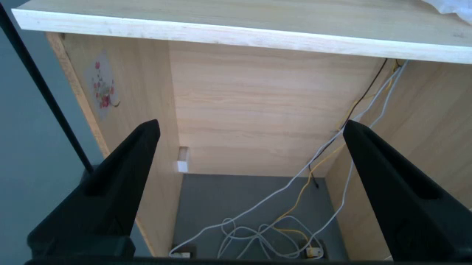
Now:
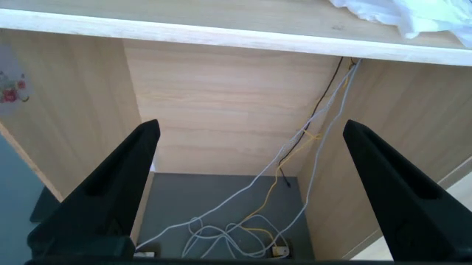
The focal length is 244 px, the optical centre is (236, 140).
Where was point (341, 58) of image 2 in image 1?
[386, 60]
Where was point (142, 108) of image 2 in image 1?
[180, 110]
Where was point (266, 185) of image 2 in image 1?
[298, 186]
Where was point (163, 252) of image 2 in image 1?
[198, 253]
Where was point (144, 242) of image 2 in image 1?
[181, 243]
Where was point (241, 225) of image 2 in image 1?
[273, 226]
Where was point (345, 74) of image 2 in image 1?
[389, 77]
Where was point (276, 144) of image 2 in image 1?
[308, 145]
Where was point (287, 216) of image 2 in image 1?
[319, 216]
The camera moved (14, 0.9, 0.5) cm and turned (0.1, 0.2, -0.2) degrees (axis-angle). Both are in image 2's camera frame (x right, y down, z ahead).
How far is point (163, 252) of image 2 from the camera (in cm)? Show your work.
Same point in image 1: (198, 253)
Lens distortion: small
Without the rotation = (198, 253) rotated by (-0.1, -0.2, 0.2) degrees = (197, 253)
Disparity in x = 197 − 163 = 34 px
Pixels from centre = 197 − 236 = -39 px
Depth = (focal length × move right − pixels from centre × move ahead) / disparity = (244 × 14 − (-39) × 0.5) / 34 = (3416 − (-19.5)) / 34 = 3435.5 / 34 = 101.0 cm
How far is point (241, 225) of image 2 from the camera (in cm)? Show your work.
Same point in image 1: (273, 226)
Lens distortion: small
Without the rotation = (273, 226) rotated by (-0.1, -0.2, 0.2) degrees = (272, 227)
Disparity in x = 272 − 241 = 31 px
Pixels from centre = 272 − 236 = 36 px
Depth = (focal length × move right − pixels from centre × move ahead) / disparity = (244 × 14 − 36 × 0.5) / 31 = (3416 − 18) / 31 = 3398 / 31 = 109.6 cm
